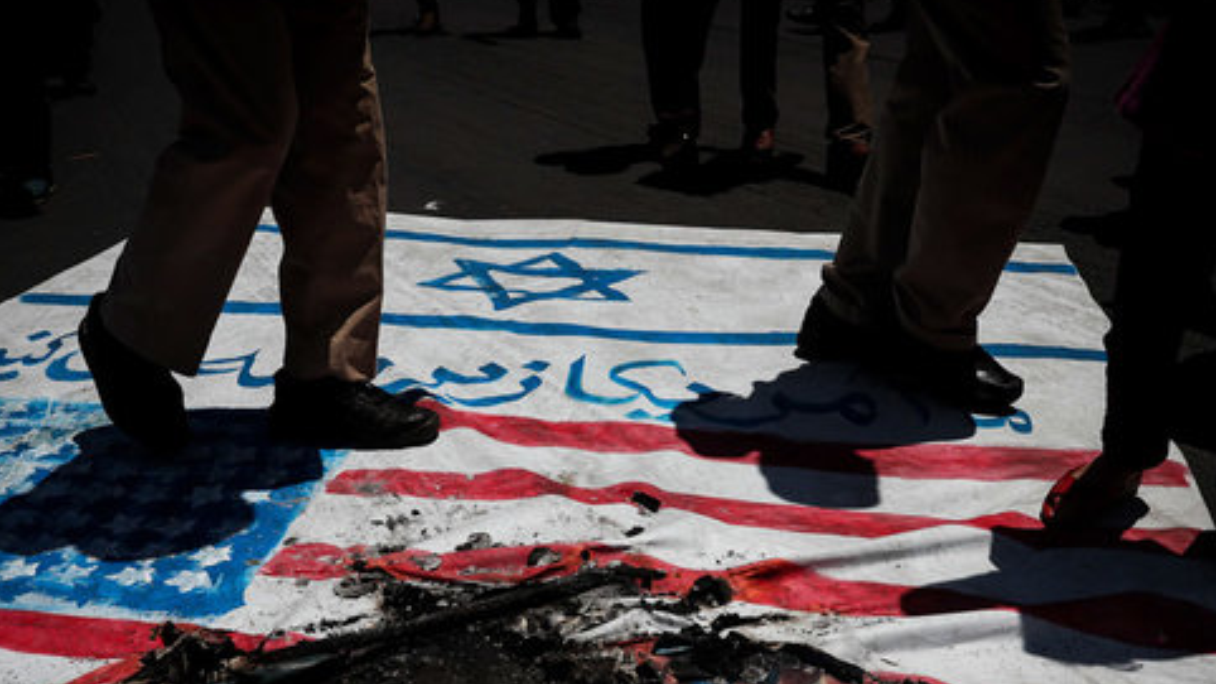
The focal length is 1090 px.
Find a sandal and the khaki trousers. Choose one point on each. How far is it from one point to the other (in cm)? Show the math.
Sandal: pixel (1088, 493), depth ≈ 168.9 cm
Khaki trousers: pixel (256, 160), depth ≈ 160.9 cm
Offset across the image ≈ 135.7 cm
Depth offset = 168.9 - 160.9 = 8.0 cm
Straight-line distance = √(offset across the image² + depth offset²) = √(135.7² + 8.0²) = 135.9 cm
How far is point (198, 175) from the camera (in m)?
1.60
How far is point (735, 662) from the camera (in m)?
1.43
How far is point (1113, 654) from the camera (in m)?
1.46
